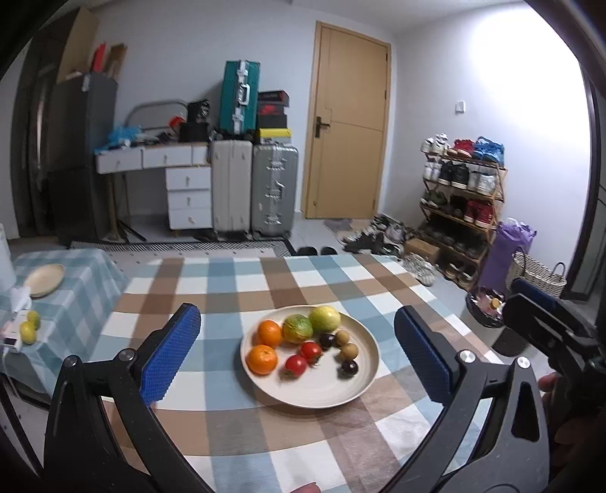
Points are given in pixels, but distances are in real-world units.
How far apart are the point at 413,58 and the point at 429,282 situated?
2326mm

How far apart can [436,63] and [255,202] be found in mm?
2217

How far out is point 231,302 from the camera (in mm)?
425

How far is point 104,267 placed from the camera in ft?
2.204

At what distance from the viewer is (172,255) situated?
1.489m

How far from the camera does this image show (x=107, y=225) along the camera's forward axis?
1.564 metres

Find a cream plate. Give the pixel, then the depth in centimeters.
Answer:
(364, 383), 25.9 centimeters

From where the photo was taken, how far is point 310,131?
2.130 m

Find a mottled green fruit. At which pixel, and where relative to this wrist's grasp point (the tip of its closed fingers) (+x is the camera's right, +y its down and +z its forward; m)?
(297, 328), offset (0.002, 0.096, 0.188)

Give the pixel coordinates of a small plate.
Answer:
(44, 280)

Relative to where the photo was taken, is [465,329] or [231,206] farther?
[231,206]

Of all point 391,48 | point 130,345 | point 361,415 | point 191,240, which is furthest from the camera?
point 391,48

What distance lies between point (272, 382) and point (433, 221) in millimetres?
1877

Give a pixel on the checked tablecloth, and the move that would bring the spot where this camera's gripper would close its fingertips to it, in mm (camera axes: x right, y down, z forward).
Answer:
(235, 281), offset (-135, 62, 366)

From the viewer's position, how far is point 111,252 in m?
1.381

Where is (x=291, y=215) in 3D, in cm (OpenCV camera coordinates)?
(-4.7, -17.2, 186.4)

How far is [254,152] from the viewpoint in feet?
5.312

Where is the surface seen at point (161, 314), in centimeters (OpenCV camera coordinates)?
(-24.9, 14.1, 36.1)

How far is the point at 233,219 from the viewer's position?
175.6cm

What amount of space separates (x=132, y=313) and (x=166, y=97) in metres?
2.091

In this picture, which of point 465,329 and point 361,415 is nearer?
point 361,415
